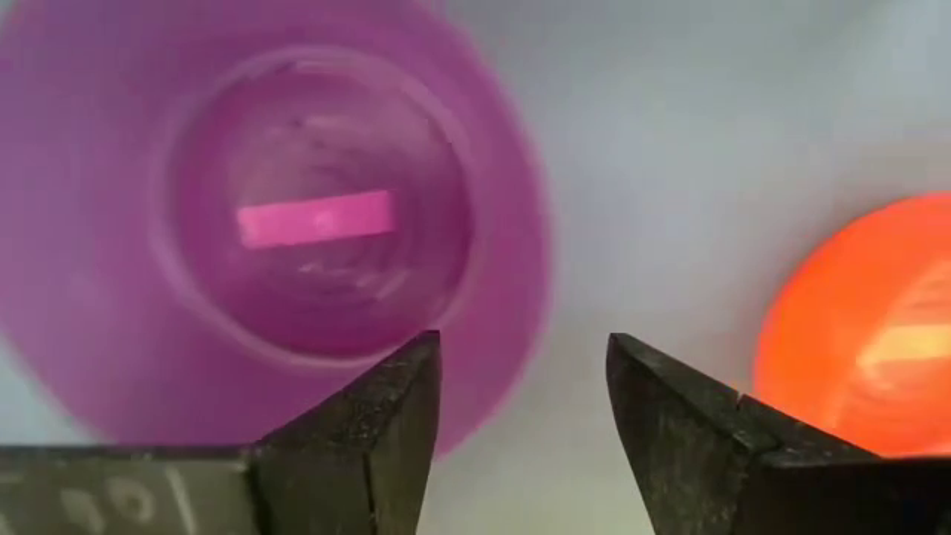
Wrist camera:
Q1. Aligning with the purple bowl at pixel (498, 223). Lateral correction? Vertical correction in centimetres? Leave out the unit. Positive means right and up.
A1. 0, 2

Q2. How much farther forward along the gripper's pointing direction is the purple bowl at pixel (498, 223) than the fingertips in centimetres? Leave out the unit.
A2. 4

